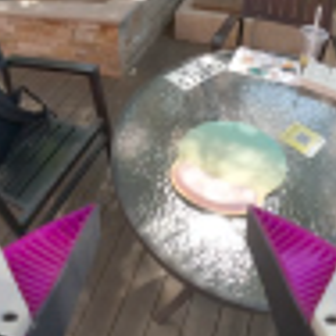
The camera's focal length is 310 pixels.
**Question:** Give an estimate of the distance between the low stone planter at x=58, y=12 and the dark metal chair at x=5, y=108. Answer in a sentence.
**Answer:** The estimated distance from the dark metal chair at x=5, y=108 to the low stone planter at x=58, y=12 is 121.6 centimeters.

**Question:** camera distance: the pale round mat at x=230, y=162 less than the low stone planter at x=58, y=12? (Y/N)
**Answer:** Y

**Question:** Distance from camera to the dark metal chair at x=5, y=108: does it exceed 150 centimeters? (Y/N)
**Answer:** N

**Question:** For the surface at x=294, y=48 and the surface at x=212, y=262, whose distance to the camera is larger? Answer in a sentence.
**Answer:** Comparing the surface at x=212, y=262 and the surface at x=294, y=48, the more distant object is the surface at x=294, y=48.

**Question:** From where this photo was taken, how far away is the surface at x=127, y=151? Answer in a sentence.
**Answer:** The distance from the camera to the surface at x=127, y=151 is 64.7 centimeters.

